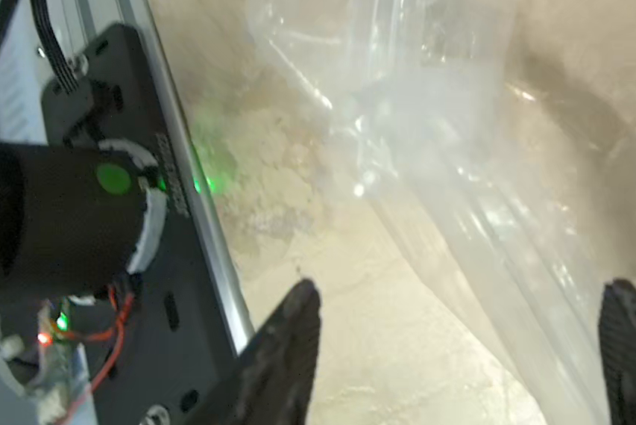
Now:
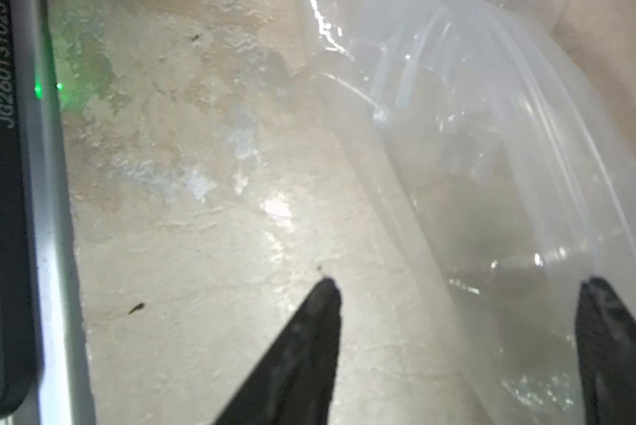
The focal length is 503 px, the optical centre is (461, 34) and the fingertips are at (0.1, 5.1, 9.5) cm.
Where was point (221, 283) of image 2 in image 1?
[332, 290]
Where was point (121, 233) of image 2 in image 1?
[264, 270]
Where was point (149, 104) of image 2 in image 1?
[262, 176]
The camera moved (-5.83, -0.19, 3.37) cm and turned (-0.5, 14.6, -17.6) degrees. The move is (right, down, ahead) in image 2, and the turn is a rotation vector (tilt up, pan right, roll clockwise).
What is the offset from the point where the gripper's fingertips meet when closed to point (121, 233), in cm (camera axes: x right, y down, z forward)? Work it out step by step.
Match in image 1: (264, 270)
Lens distortion: small, but non-square pixels can throw off triangulation
Estimated depth ≈ 15.9 cm
Right of the camera ≈ -10.8 cm
Down from the camera ≈ 5.9 cm
From the fingertips = (right, down, depth) - fingertips = (-10.8, 5.9, 15.9) - (0.1, 5.1, 9.5) = (-10.9, 0.8, 6.4) cm
Between the fingers? no
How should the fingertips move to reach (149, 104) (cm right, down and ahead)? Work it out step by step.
Match in image 1: (262, 176)
Lens distortion: small
With the camera's turn undone = (262, 176) rotated by (0.5, -14.6, 17.6) degrees = (54, 95)
Parallax in x = 54 - 149 = -95 px
Pixels from centre = 54 - 461 = -407 px
Depth = (focal length * move right - pixels from centre * move ahead) / parallax = (503 * (-5.83) - (-407) * 3.37) / (-95) = (-2932.49 - (-1371.59)) / (-95) = -1560.9 / (-95) = 16.4 cm
Right of the camera ≈ -10.2 cm
Down from the camera ≈ 2.1 cm
From the fingertips = (right, down, depth) - fingertips = (-10.2, 2.1, 16.4) - (0.1, 5.1, 9.5) = (-10.3, -3.0, 6.9) cm
Between the fingers? no
